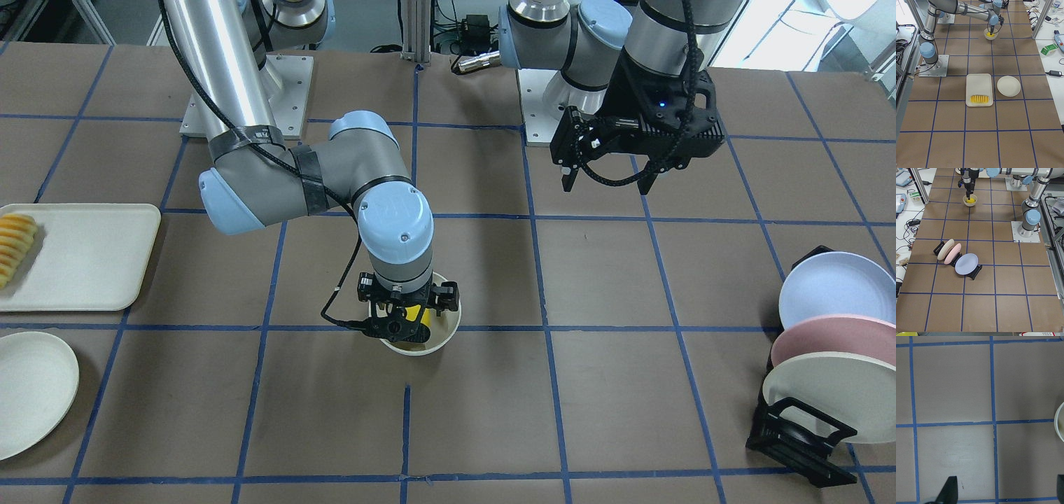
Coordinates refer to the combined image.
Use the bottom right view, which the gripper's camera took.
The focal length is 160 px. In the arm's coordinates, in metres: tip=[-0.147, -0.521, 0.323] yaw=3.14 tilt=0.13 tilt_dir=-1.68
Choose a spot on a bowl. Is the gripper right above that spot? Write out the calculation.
Bowl: at (1060, 437)
Where the gripper would land: (997, 441)
Gap right in the image ~ 0.162 m
Gap up in the image ~ 0.013 m
Image right, in the arm's axes = (cos(yaw), sin(yaw)) = (cos(3.14), sin(3.14)) = (-1.000, 0.002)
Image up, in the arm's axes = (-sin(yaw), cos(yaw)) = (-0.002, -1.000)
Move = gap right * image right + gap up * image up = 0.162 * (-1.000, 0.002) + 0.013 * (-0.002, -1.000) = (-0.162, -0.013) m
Target = tip + move = (-0.147, -0.521) + (-0.162, -0.013) = (-0.309, -0.534) m
Length of the move = sqrt((-0.162)**2 + (-0.013)**2) = 0.163 m
Lined up (within 0.02 m)? 0.163 >= 0.02, so no
